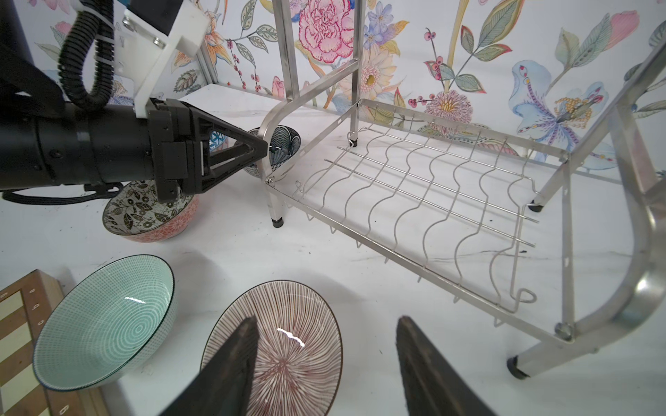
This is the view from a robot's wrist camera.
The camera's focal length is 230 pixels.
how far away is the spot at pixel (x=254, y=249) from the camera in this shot Around 12.8 in.
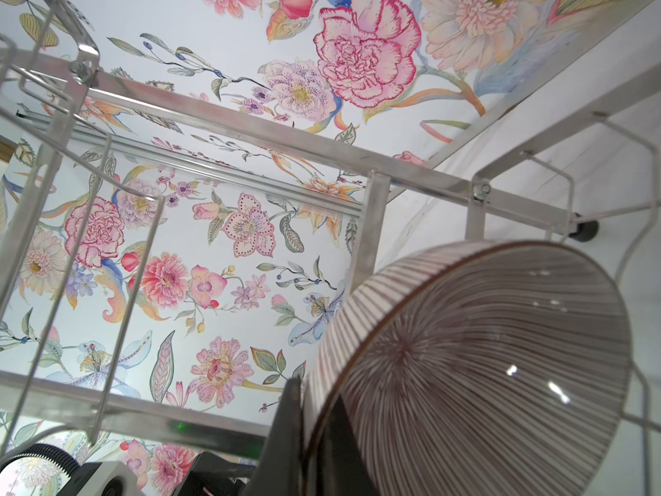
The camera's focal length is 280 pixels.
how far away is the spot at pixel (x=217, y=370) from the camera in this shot Around 26.9 in.
